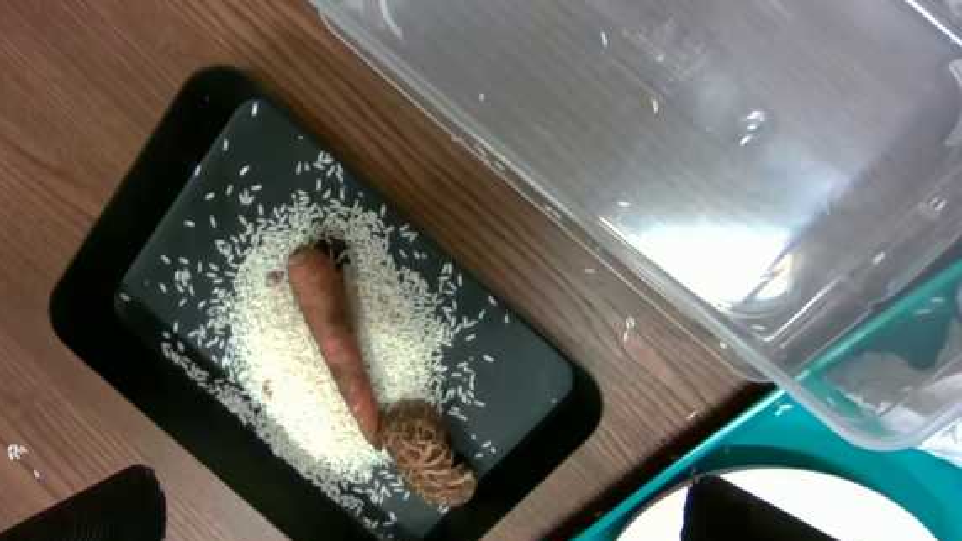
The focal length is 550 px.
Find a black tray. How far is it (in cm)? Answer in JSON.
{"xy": [115, 316], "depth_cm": 34.6}
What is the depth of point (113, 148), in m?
0.323
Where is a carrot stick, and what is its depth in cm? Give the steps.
Pixel: (317, 286)
Opposite edges: (301, 248), (380, 436)
Apparent span = √((380 − 301)² + (436 − 248)²) = 204 px
Actual span ≈ 11.7 cm
Distance = focal length × actual span ÷ apparent span = 550 × 11.7 ÷ 204 = 31.5 cm
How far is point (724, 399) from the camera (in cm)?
30.1
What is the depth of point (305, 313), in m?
0.303
